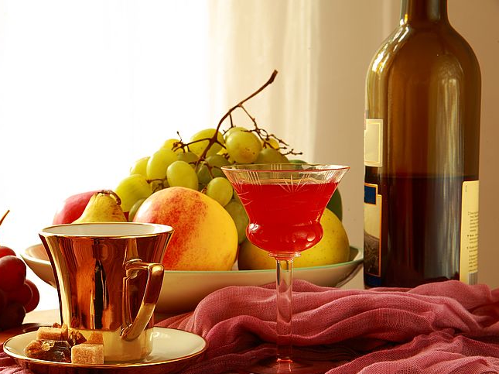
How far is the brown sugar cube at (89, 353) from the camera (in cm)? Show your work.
Edge pixels: (70, 354), (104, 354)
Actual span ≈ 2.2 cm
Span in pixels = 104 - 70 = 34 px
Focal length ≈ 1670 px
Distance from the camera = focal length * actual span / span in pixels = 1670 * 2.2 / 34 = 108.1 cm
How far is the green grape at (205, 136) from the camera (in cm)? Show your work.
Edge pixels: (187, 145), (222, 145)
Actual span ≈ 3.0 cm
Span in pixels = 222 - 187 = 35 px
Distance from the camera = focal length * actual span / span in pixels = 1670 * 3.0 / 35 = 143.1 cm
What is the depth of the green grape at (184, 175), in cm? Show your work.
Edge pixels: (166, 175), (197, 175)
Actual span ≈ 2.6 cm
Span in pixels = 197 - 166 = 31 px
Distance from the camera = focal length * actual span / span in pixels = 1670 * 2.6 / 31 = 140.1 cm
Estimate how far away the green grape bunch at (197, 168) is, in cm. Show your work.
Edge pixels: (120, 182), (274, 82)
Actual span ≈ 15.6 cm
Span in pixels = sqrt((274 - 120)^2 + (182 - 82)^2) = 184 px
Distance from the camera = focal length * actual span / span in pixels = 1670 * 15.6 / 184 = 141.6 cm
